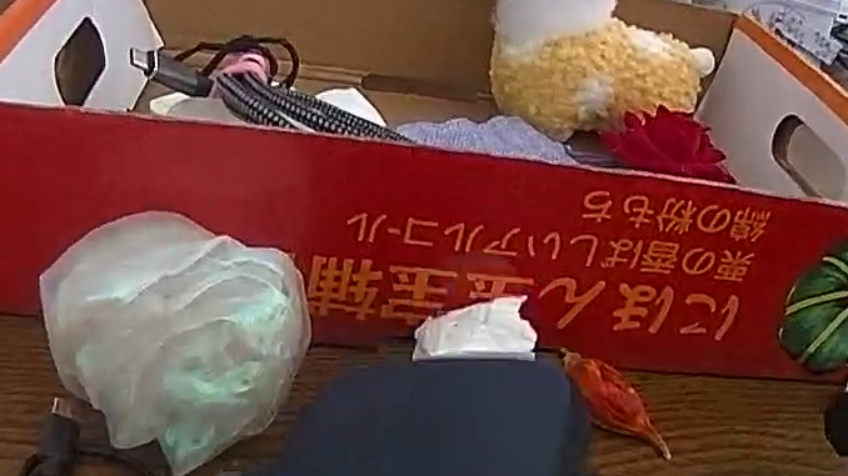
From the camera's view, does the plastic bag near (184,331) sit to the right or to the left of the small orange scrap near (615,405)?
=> left
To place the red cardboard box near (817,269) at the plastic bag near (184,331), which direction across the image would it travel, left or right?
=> left
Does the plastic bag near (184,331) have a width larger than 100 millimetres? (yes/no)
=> no
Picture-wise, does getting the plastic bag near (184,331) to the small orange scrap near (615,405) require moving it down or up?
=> down
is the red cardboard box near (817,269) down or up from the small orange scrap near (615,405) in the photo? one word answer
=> up
